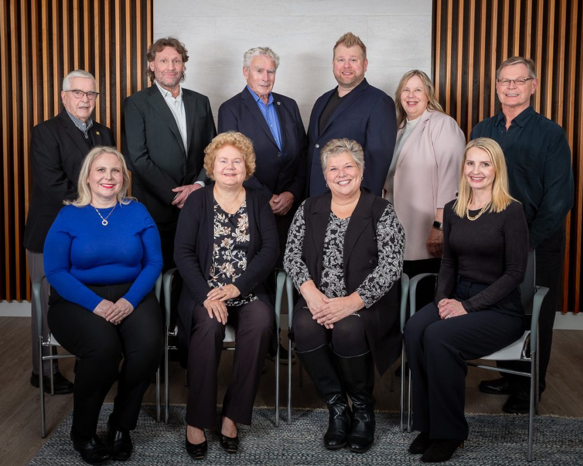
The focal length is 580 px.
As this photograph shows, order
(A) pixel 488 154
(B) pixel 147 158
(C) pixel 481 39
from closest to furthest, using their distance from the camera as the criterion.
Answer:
(A) pixel 488 154
(B) pixel 147 158
(C) pixel 481 39

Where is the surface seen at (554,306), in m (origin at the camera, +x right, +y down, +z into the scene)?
(1.47, 0.41, 3.24)

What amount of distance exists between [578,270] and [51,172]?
12.8ft

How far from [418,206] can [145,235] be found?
1610 millimetres

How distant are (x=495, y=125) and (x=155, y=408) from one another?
2.43 m

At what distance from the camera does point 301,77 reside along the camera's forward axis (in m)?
4.60

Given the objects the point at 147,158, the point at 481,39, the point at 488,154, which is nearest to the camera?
the point at 488,154

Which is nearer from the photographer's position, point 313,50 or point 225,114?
point 225,114

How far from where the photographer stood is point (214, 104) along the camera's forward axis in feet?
15.3

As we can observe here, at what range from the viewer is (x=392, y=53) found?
452 centimetres

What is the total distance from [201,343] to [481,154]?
1.59 metres

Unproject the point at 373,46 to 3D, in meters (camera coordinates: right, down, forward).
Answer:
(0.64, -1.46, 4.53)

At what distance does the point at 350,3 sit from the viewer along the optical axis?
4.51 metres

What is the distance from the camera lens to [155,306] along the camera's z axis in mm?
2822

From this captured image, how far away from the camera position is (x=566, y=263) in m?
4.65

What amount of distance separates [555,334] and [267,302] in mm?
2681

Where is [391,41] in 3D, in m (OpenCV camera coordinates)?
(0.78, -1.48, 4.51)

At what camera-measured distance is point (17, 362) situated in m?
3.76

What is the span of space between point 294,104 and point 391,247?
4.50 ft

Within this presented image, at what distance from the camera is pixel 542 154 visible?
310cm

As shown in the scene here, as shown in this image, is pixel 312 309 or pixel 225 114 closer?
pixel 312 309

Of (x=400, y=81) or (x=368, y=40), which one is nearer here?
(x=400, y=81)

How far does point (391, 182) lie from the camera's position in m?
3.63
